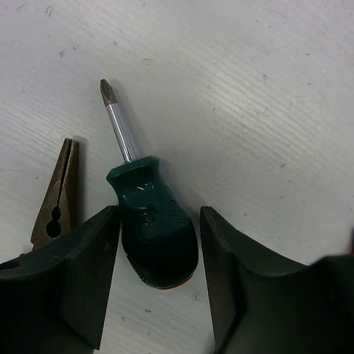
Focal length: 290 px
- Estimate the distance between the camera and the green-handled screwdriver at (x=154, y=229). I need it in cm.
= 12.8
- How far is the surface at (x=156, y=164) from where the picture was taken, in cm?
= 13.4
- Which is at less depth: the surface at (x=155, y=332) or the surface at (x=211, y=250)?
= surface at (x=211, y=250)
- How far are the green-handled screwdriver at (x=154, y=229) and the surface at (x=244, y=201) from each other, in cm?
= 5.1
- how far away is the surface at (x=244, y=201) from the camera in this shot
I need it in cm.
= 15.0
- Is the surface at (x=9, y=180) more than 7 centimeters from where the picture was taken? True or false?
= true
